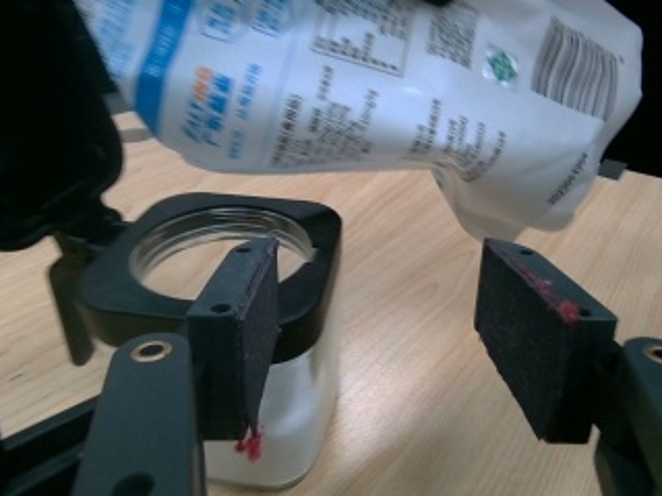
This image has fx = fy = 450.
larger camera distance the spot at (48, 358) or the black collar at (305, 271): spot at (48, 358)
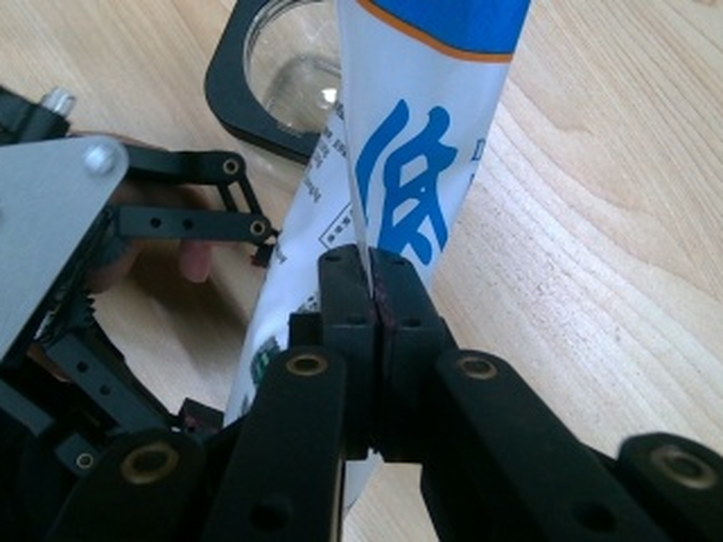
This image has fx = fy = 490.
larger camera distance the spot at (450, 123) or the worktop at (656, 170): worktop at (656, 170)
